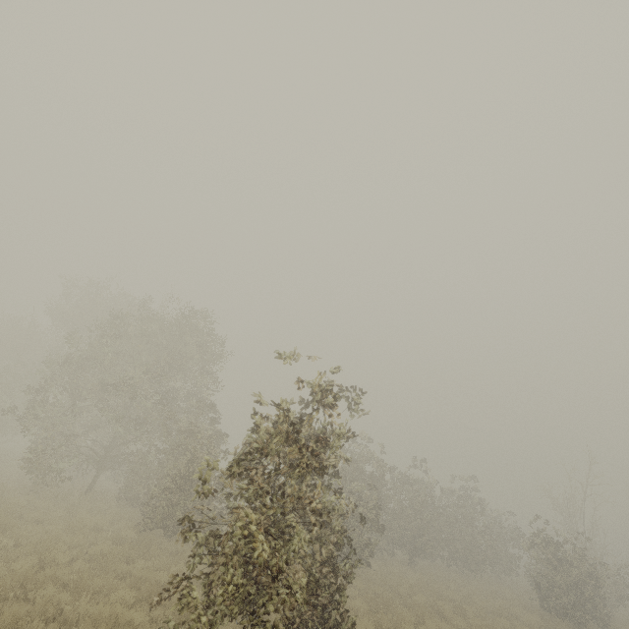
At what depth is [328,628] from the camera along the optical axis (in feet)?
22.0

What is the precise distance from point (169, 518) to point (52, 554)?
5151mm

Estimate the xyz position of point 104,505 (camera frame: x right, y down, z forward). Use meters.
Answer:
(-10.87, 9.91, 16.30)

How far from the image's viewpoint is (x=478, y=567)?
76.1 feet

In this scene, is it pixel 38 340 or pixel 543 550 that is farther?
pixel 38 340

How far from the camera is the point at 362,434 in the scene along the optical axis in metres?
21.8

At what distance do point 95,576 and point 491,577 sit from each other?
99.0 ft

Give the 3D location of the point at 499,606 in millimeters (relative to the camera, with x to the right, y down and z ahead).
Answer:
(9057, 14294, 15375)

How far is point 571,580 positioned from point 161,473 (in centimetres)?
2283

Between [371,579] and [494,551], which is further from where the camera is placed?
[494,551]

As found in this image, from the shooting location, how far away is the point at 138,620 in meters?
6.68

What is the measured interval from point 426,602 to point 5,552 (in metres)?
16.5

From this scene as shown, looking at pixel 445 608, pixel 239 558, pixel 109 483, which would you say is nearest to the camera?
pixel 239 558

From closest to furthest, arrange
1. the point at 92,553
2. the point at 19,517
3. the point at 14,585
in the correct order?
the point at 14,585 → the point at 92,553 → the point at 19,517

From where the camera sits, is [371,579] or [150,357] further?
[150,357]

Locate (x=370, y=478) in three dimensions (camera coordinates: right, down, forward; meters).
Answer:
(3.69, 10.87, 20.89)

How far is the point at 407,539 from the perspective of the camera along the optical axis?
22.6 meters

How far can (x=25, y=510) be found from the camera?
42.1ft

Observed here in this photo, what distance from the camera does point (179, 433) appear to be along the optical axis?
55.3 ft

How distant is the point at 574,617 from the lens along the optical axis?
642 inches

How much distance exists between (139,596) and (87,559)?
336 cm

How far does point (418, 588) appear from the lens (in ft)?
50.6

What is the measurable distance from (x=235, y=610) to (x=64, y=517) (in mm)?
12750
